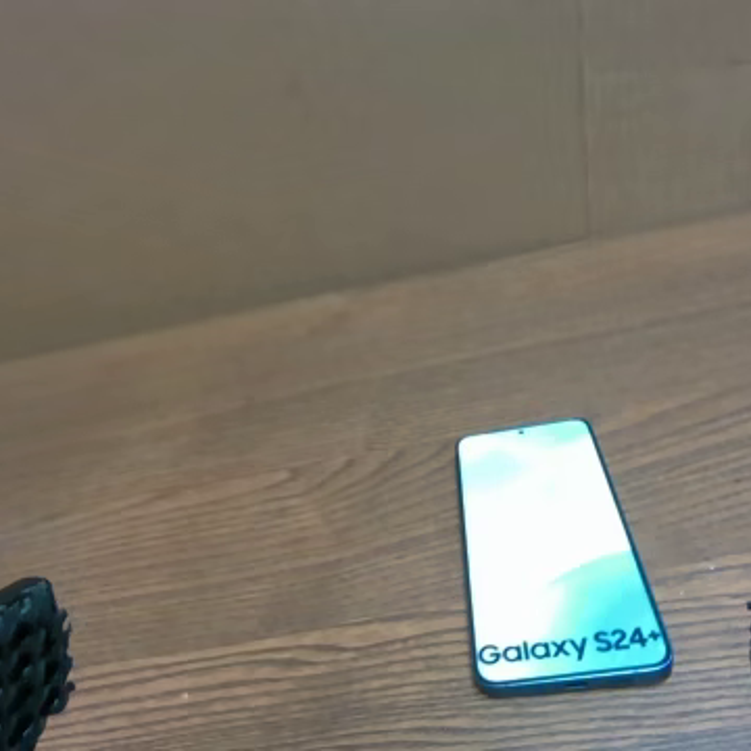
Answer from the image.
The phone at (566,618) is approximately 3 in in width.
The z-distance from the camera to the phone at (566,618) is 11 in.
